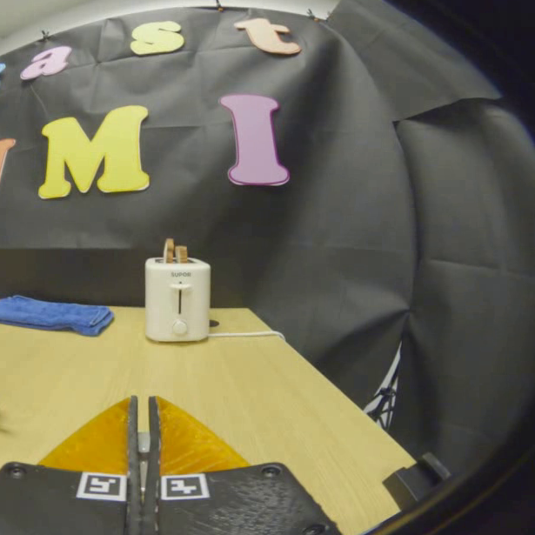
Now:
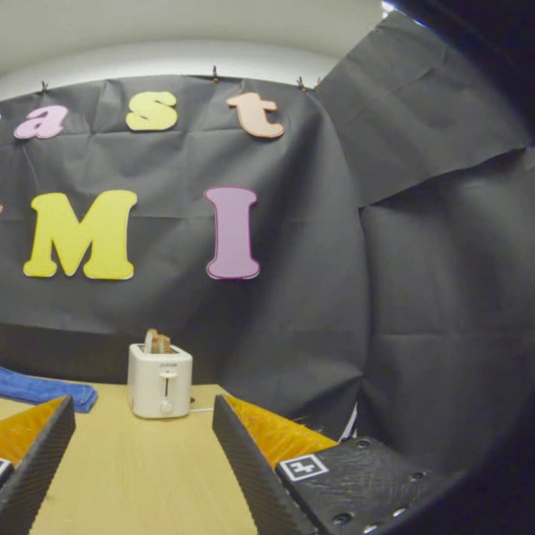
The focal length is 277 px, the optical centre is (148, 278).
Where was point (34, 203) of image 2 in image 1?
[44, 130]
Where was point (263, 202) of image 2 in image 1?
[285, 110]
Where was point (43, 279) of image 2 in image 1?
[59, 200]
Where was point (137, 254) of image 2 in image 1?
[152, 163]
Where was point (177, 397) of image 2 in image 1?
[193, 316]
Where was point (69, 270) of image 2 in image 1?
[83, 187]
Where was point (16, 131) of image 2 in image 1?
[23, 74]
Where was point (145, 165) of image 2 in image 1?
[155, 83]
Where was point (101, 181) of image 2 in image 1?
[110, 101]
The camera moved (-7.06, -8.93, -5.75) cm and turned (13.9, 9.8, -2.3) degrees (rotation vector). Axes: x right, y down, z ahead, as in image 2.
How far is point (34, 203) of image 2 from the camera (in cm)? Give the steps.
Same point in image 1: (44, 130)
Lens distortion: too large to triangulate
Estimated depth ≈ 86.8 cm
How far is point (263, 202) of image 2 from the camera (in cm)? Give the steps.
Same point in image 1: (285, 110)
Lens distortion: too large to triangulate
Estimated depth ≈ 76.5 cm
